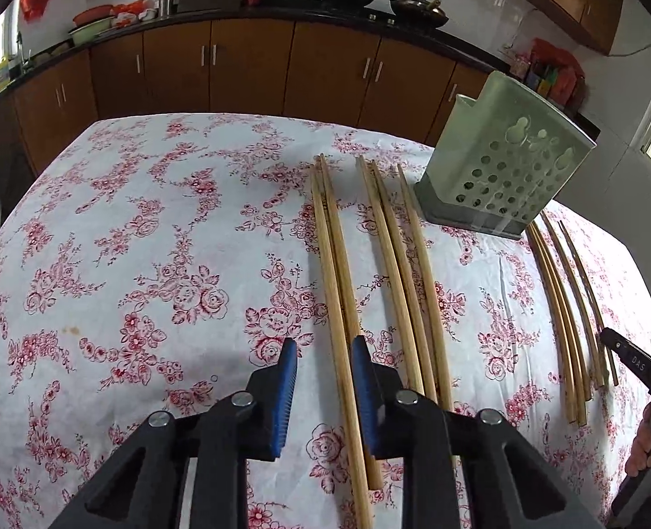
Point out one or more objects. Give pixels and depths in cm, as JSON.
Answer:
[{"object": "green holder", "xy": [502, 163], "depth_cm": 17.5}]

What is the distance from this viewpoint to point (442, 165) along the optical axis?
0.208 metres

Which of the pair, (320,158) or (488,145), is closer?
(488,145)

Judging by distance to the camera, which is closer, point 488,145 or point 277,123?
point 488,145

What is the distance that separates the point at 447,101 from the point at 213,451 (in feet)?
4.921

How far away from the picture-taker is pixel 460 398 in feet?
0.446

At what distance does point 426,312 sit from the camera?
0.557ft

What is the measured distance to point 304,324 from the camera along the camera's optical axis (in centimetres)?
15.0

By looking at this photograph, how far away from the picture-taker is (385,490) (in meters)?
0.100

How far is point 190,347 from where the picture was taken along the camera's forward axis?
0.422 feet

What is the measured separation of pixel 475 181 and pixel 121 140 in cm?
36.6

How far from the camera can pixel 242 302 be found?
151 millimetres

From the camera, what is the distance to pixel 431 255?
0.203 m

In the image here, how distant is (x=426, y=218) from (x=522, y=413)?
176mm

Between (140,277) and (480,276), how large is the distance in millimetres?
245

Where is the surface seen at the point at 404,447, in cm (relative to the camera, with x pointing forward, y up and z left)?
(6.0, -4.8, -2.1)

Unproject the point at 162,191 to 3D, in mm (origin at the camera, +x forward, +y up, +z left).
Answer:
(194, 60, 132)
